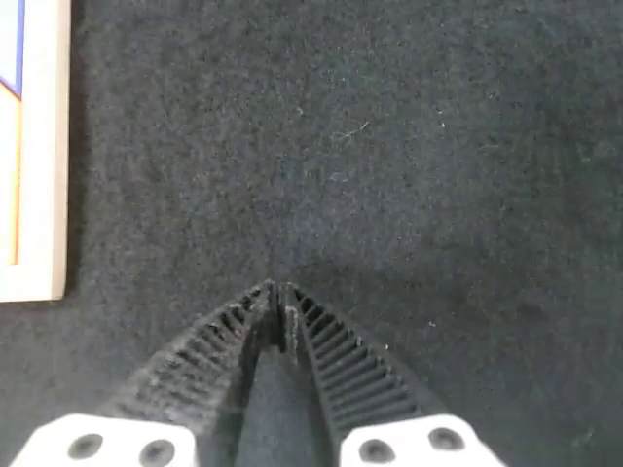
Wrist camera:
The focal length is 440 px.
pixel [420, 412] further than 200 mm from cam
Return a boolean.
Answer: false
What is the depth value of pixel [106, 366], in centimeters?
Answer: 13.4 cm
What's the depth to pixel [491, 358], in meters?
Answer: 0.139 m
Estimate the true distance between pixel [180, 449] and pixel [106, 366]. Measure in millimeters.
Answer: 74 mm
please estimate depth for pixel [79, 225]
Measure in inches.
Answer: 5.4 in
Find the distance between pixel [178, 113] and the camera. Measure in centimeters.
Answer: 14.2 cm
